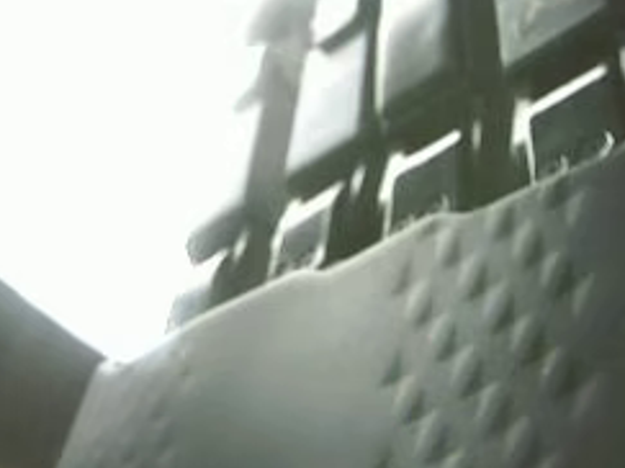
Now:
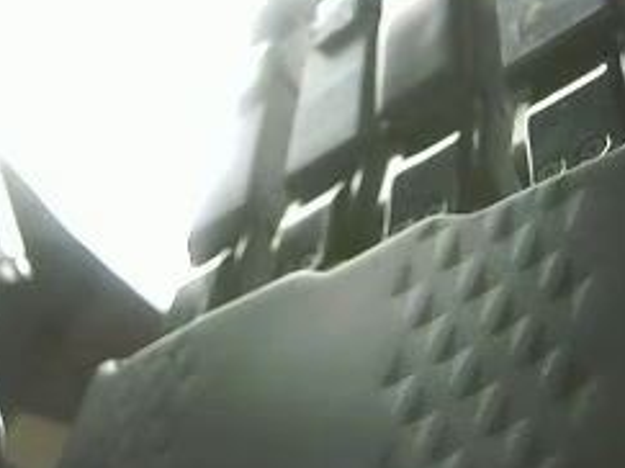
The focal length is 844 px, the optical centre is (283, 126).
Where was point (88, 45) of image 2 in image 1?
out of view
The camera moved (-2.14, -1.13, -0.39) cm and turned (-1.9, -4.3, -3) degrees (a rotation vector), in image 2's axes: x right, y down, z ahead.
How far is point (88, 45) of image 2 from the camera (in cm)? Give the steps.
In image 1: out of view, so can't triangulate
Depth: about 60.4 cm
